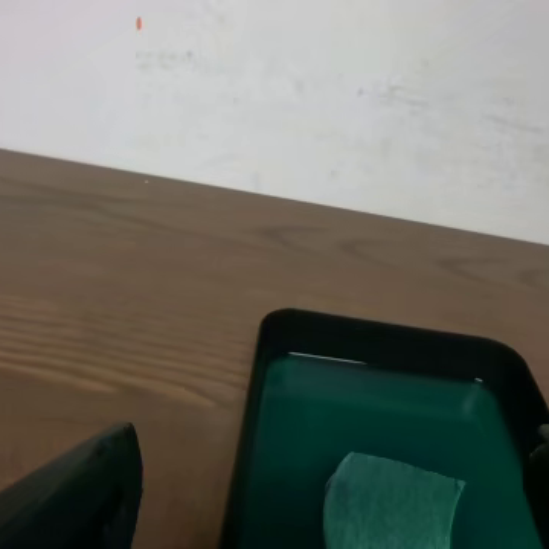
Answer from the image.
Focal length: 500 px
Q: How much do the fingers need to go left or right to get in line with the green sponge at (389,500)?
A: right 2.8 centimeters
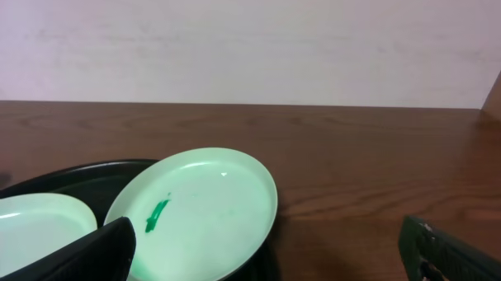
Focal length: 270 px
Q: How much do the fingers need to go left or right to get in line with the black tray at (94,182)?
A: left 22.4 centimeters
